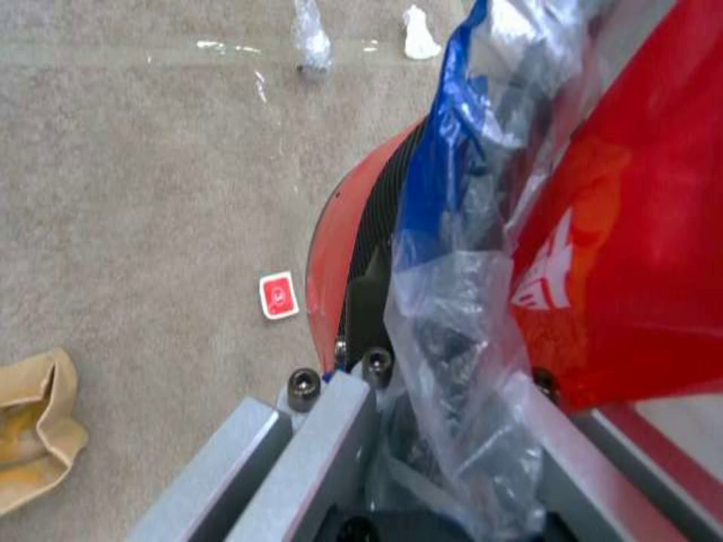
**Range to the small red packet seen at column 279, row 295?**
Its depth is about 52.4 cm.

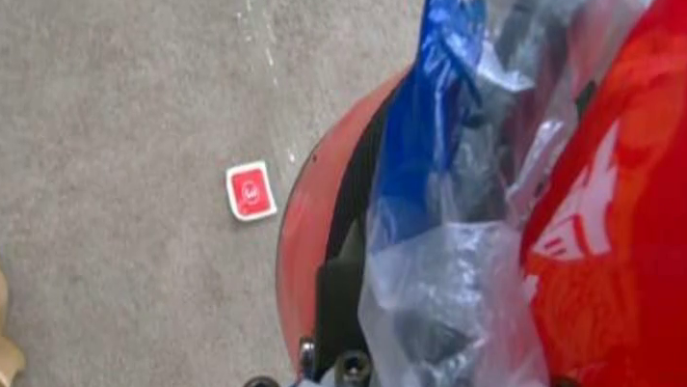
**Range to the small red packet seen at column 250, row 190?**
Its depth is about 52.7 cm.

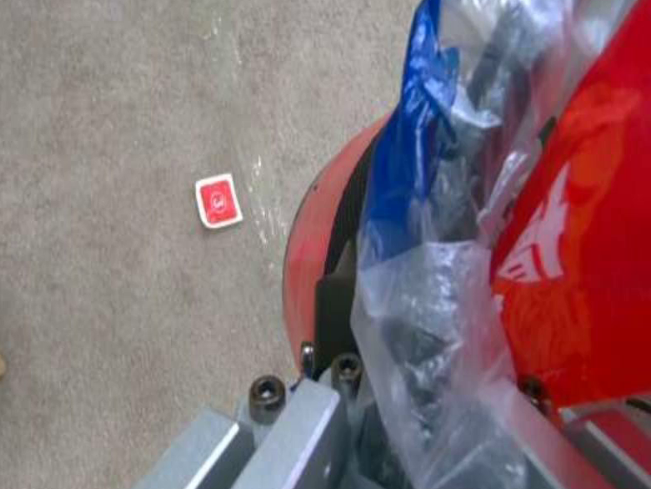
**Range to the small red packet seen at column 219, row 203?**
Its depth is about 50.2 cm.

